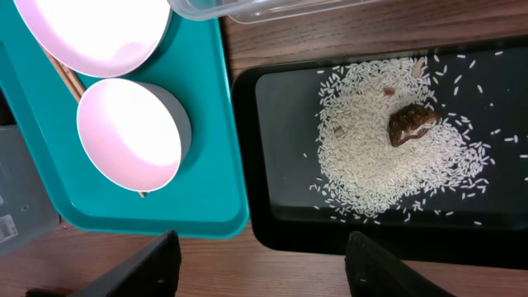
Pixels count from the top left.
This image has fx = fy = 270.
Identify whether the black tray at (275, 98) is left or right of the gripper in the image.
Right.
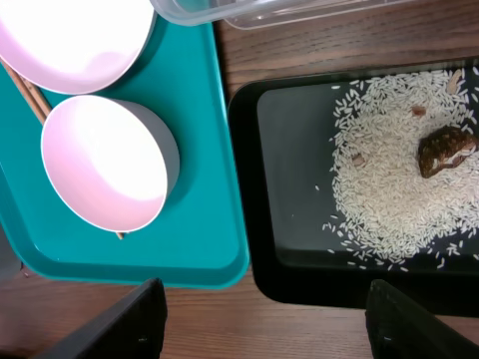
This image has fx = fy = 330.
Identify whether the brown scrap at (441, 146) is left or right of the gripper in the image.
Right.
